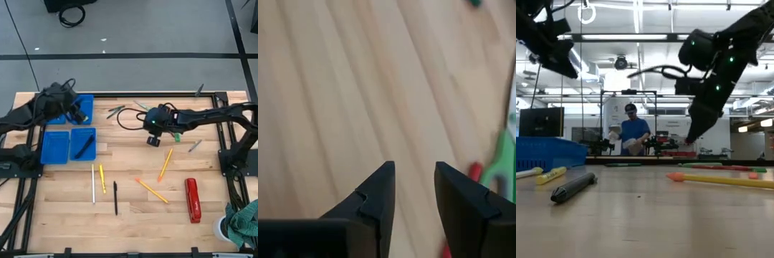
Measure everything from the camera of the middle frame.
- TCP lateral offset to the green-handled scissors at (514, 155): Right by 0.092 m.
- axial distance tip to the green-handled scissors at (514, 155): 0.084 m.
